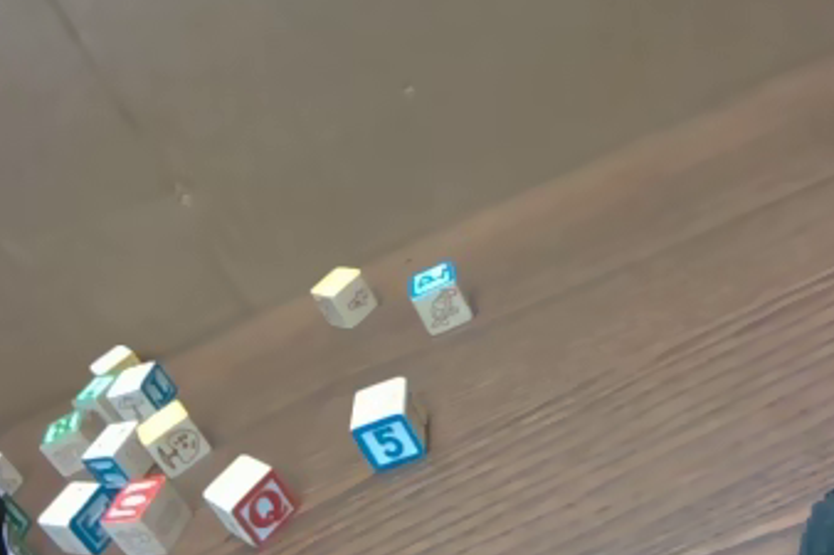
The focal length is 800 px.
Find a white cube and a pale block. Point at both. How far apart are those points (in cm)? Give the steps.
White cube: pixel (149, 511), depth ≈ 42.4 cm
Pale block: pixel (171, 435), depth ≈ 48.7 cm
Offset across the image ≈ 2.6 cm
Depth offset = 48.7 - 42.4 = 6.3 cm
Total distance = √(offset across the image² + depth offset²) = √(2.6² + 6.3²) = 6.8 cm
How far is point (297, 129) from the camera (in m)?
0.600
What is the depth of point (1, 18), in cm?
55.4
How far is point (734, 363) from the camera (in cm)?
36.4
